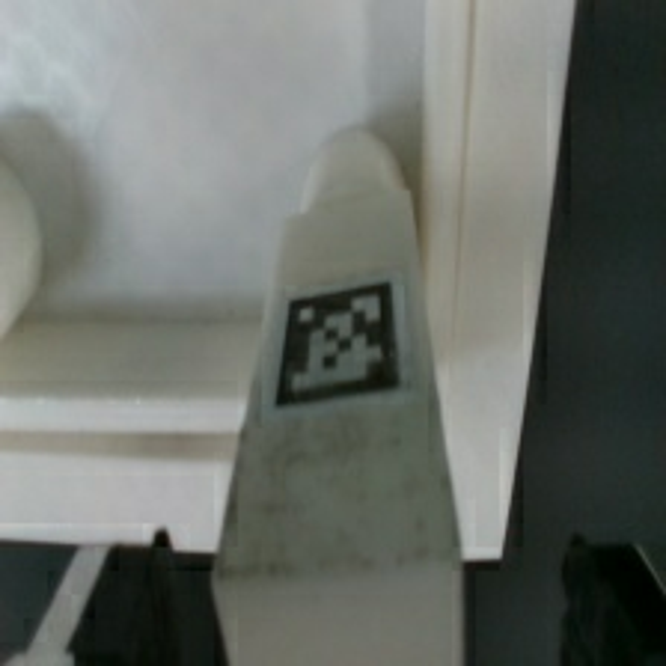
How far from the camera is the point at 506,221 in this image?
11.3 cm

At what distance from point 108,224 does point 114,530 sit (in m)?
0.053

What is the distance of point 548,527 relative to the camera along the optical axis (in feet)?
0.574

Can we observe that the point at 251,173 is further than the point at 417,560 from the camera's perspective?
Yes

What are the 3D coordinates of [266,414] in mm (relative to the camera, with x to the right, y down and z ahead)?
(-12, 8, 78)

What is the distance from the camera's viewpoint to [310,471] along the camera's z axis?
69 millimetres

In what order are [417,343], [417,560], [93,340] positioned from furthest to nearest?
[93,340] → [417,343] → [417,560]

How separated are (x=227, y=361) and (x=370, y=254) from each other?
0.061 metres

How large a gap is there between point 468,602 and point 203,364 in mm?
117

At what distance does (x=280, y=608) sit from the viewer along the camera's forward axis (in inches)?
2.43

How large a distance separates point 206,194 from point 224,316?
0.024 meters

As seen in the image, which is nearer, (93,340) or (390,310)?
(390,310)

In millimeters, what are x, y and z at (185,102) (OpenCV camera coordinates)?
(-43, -36, 134)

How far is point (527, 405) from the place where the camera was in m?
0.160

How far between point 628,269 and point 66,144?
6.71 inches

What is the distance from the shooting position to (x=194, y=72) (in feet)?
0.431

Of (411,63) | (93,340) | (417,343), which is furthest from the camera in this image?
(93,340)

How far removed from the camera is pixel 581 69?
0.425ft

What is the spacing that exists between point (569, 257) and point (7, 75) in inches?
6.60

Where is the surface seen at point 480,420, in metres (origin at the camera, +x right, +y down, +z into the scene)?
(0.039, 0.014, 0.130)

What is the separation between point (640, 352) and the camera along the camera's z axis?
153 millimetres

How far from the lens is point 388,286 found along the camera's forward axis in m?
0.093

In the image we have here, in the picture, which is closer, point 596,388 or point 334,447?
point 334,447
